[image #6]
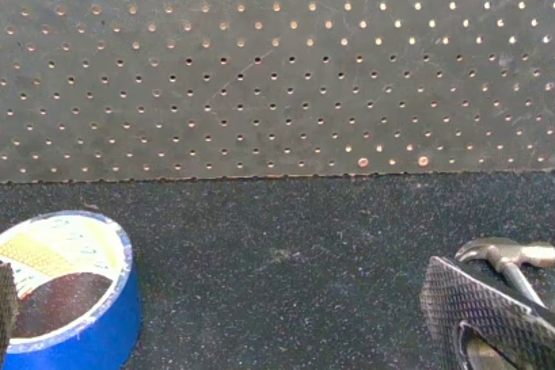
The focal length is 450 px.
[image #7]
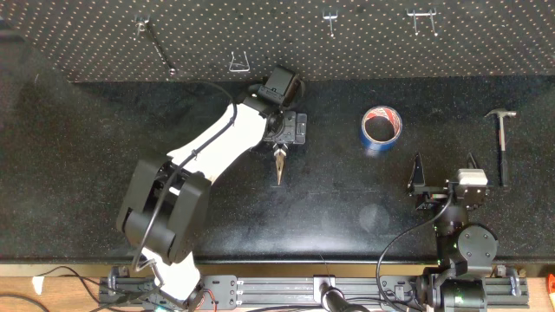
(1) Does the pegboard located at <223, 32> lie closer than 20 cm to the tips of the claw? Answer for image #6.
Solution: no
